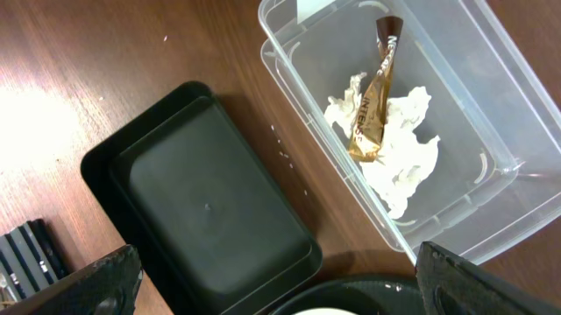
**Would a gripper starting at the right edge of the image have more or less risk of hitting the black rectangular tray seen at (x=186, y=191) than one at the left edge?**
less

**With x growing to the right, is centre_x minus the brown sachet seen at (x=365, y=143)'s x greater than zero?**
no

